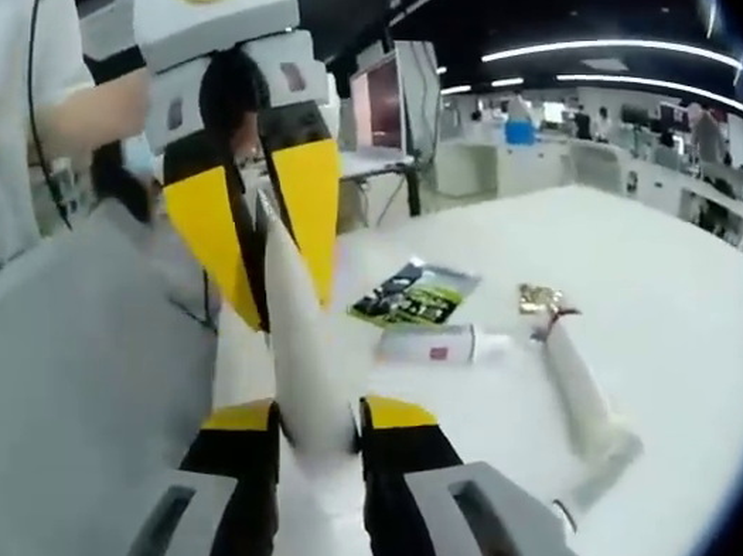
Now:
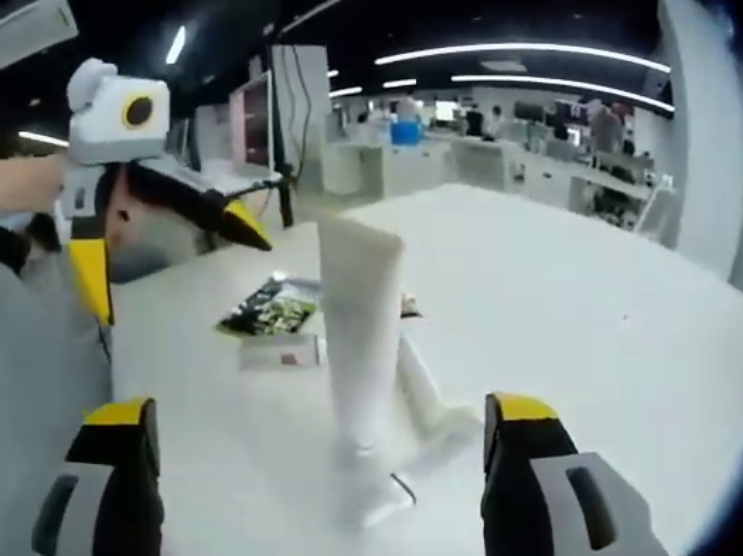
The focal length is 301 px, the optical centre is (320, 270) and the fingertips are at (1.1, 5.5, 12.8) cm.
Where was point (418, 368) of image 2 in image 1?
[582, 373]
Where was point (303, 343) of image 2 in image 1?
[455, 335]
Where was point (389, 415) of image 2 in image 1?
[546, 426]
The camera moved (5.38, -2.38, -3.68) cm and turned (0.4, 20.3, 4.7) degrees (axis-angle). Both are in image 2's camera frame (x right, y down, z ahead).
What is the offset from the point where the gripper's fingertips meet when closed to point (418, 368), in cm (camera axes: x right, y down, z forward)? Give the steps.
Match in image 1: (582, 373)
Lens distortion: too large to triangulate
Depth by eye ≈ 24.7 cm
Right of the camera ≈ 8.7 cm
Down from the camera ≈ 8.8 cm
From the fingertips = (right, down, depth) - fingertips = (8.7, 8.8, 24.7) - (1.1, 5.5, 12.8) = (7.6, 3.3, 11.9) cm
Is that point where the fingertips would close? no
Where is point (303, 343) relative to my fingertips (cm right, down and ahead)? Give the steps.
Match in image 1: (455, 335)
Lens distortion: too large to triangulate
Depth by eye ≈ 30.4 cm
Right of the camera ≈ -1.7 cm
Down from the camera ≈ 7.6 cm
From the fingertips = (right, down, depth) - fingertips = (-1.7, 7.6, 30.4) - (1.1, 5.5, 12.8) = (-2.8, 2.1, 17.6) cm
Is that point where the fingertips would close? no
